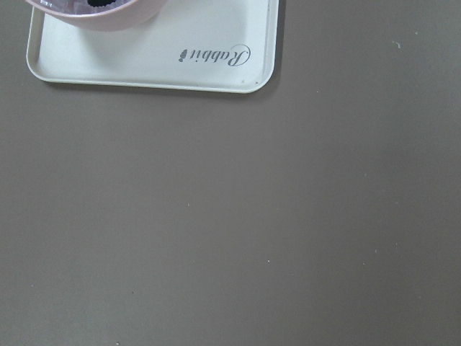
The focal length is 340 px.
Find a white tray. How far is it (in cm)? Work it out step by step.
Pixel: (151, 65)
Edge pixels: (28, 46), (275, 46)
Span in the image = 275 - 28 = 247 px
Real span ≈ 30.9 cm
Depth = focal length * real span / span in the image = 340 * 30.9 / 247 = 42.5 cm
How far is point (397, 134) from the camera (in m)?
0.39
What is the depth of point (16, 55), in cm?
42.6
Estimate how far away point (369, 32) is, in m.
0.40
